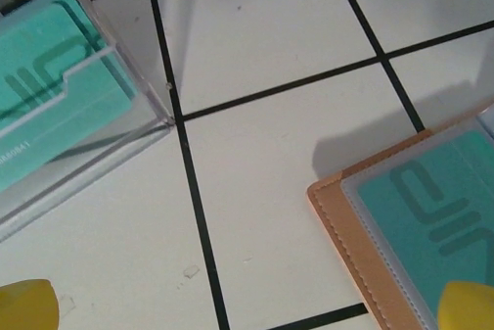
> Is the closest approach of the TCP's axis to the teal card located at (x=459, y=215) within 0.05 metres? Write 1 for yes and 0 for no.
0
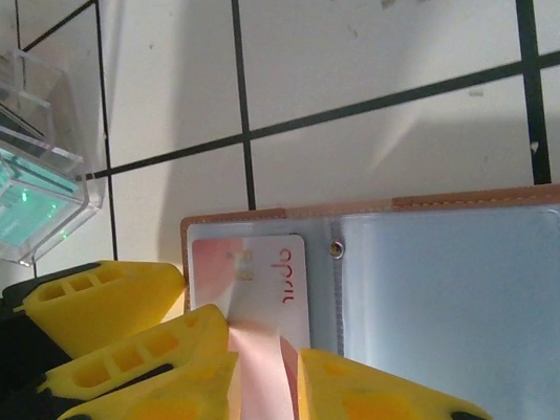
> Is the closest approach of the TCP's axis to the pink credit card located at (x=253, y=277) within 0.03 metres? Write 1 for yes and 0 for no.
1
